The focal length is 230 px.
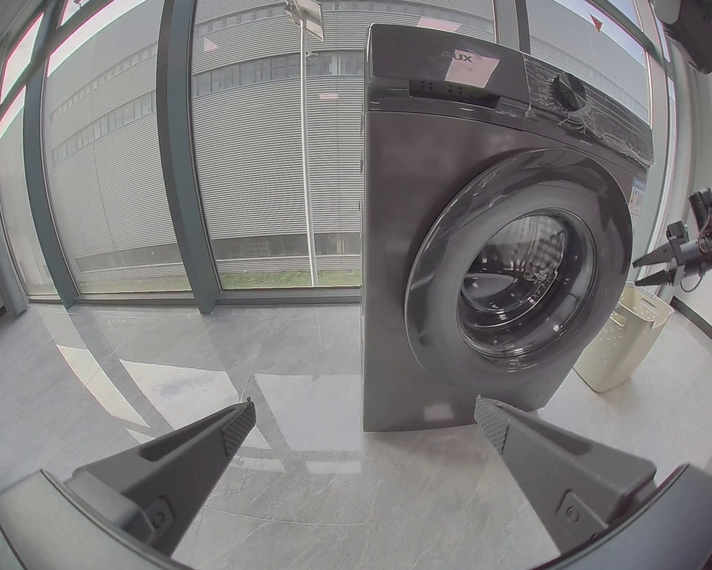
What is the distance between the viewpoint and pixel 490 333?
0.46 m

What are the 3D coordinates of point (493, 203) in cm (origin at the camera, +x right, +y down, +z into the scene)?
(19.5, -11.7, 29.2)

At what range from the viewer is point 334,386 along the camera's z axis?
2.403 feet

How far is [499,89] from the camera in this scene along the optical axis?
0.21 m

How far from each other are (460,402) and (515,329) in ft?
0.72

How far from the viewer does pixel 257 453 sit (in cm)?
51.3

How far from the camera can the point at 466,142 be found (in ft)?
0.82

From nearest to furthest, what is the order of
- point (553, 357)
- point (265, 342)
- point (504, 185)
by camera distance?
point (504, 185) → point (553, 357) → point (265, 342)

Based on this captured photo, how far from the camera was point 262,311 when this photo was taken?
44.18 inches

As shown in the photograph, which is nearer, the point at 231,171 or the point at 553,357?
the point at 553,357

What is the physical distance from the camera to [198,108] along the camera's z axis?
0.77 m

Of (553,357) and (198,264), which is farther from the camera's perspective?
(198,264)

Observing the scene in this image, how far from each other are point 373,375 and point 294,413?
0.35 metres

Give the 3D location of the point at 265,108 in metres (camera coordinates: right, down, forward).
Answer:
(-0.384, -0.743, 0.806)

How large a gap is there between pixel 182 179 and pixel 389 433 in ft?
4.09

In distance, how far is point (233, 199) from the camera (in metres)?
0.99

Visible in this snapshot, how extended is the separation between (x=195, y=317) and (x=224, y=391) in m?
0.57

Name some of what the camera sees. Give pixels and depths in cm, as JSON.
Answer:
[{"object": "machine", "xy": [470, 238], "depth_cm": 31.1}]
